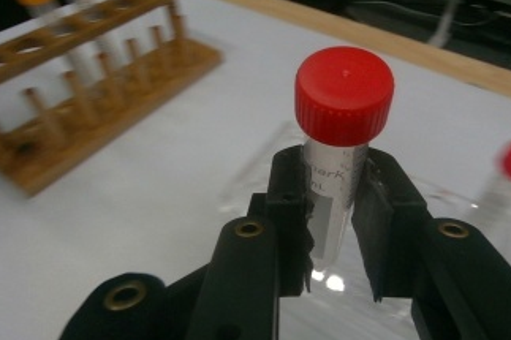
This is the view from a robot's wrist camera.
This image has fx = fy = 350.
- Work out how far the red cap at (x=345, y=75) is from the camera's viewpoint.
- The camera is 5.8 cm from the red cap at (x=345, y=75).
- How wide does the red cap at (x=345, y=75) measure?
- About 1.6 cm across.
